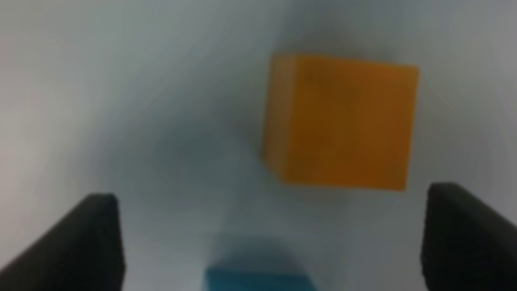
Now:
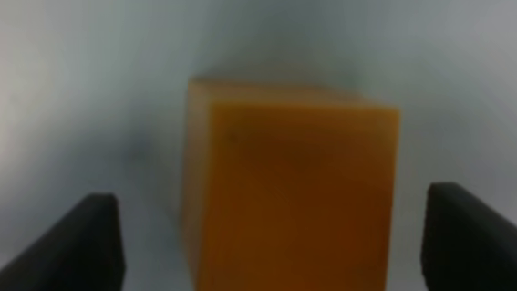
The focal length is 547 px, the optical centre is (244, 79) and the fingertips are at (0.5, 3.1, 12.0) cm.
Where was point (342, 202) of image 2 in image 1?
[378, 124]
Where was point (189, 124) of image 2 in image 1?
[272, 84]
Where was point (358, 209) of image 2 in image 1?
[389, 129]
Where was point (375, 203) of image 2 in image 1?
[400, 126]
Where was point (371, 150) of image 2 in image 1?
[398, 93]
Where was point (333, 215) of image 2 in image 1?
[372, 131]
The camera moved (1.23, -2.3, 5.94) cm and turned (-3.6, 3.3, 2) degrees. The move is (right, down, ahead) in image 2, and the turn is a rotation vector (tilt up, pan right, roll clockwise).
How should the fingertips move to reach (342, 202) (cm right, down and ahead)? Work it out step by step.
In image 1: (378, 124)
Lens distortion: small
Without the rotation = (378, 124) rotated by (3.6, -3.3, -2) degrees = (346, 85)
Parallax in y = 85 - 202 = -117 px
Pixels from centre = 85 - 79 = 6 px
Depth = (focal length * move down - pixels from centre * move ahead) / parallax = (547 * (-2.3) - 6 * 5.94) / (-117) = (-1258.1 - 35.64) / (-117) = -1293.74 / (-117) = 11.1 cm
Right of the camera = (x - centre x) * depth / focal length = (342 - 244) * 11.1 / 547 = 2.0 cm
Down from the camera = (y - centre y) * depth / focal length = (202 - 79) * 11.1 / 547 = 2.5 cm
From the fingertips = (right, down, depth) - fingertips = (2.0, 2.5, 11.1) - (0.5, 3.1, 12.0) = (1.5, -0.6, -0.9) cm
If I closed now, would that point be between the fingertips? yes
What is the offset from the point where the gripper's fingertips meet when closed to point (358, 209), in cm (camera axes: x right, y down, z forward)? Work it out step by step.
In image 1: (389, 129)
Lens distortion: small
Without the rotation = (389, 129) rotated by (3.6, -3.3, -2) degrees = (356, 90)
Parallax in y = 90 - 209 = -119 px
Pixels from centre = 90 - 79 = 11 px
Depth = (focal length * move down - pixels from centre * move ahead) / parallax = (547 * (-2.3) - 11 * 5.94) / (-119) = (-1258.1 - 65.34) / (-119) = -1323.44 / (-119) = 11.1 cm
Right of the camera = (x - centre x) * depth / focal length = (358 - 244) * 11.1 / 547 = 2.3 cm
Down from the camera = (y - centre y) * depth / focal length = (209 - 79) * 11.1 / 547 = 2.6 cm
From the fingertips = (right, down, depth) - fingertips = (2.3, 2.6, 11.1) - (0.5, 3.1, 12.0) = (1.8, -0.5, -0.9) cm
If I closed now, would that point be between the fingertips? yes
